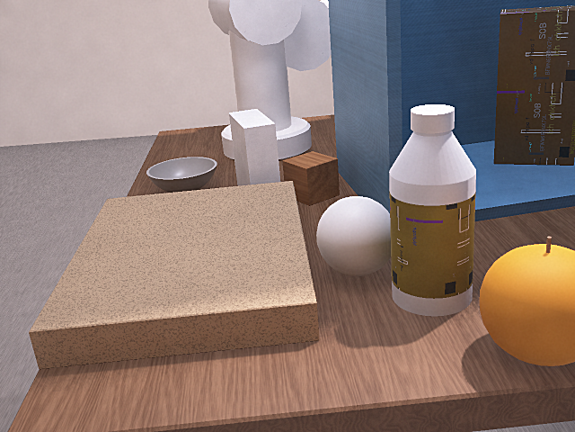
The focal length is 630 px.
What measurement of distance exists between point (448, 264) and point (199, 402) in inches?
7.75

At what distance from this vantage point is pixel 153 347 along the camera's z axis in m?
0.45

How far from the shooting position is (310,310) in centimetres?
44.2

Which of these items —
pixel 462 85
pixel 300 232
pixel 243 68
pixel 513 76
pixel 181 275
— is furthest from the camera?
pixel 243 68

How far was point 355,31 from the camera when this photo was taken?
2.059 feet

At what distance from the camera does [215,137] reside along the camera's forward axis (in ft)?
3.27

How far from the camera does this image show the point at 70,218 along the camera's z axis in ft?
8.28

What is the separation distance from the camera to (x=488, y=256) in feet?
1.80

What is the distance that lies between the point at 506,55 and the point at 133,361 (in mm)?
500

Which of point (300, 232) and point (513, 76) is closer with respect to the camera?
point (300, 232)

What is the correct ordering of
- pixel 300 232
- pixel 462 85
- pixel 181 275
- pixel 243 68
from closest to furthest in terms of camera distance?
pixel 181 275
pixel 300 232
pixel 462 85
pixel 243 68

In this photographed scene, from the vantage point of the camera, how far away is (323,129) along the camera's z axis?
3.244 ft

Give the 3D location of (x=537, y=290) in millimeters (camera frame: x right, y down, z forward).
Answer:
(147, 43, 372)

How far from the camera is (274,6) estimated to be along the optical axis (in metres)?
0.79

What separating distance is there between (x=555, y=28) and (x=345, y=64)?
220 millimetres

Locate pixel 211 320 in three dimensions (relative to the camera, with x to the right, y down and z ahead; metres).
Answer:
(-0.053, 0.073, 0.440)

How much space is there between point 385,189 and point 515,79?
0.707ft

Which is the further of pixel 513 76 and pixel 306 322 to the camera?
pixel 513 76

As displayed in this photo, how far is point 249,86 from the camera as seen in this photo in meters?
0.84

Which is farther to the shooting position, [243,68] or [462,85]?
[243,68]

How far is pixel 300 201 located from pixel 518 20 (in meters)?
0.30

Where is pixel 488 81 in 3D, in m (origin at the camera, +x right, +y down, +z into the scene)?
(0.249, -0.166, 0.786)

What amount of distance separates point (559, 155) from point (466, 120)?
13.2 centimetres
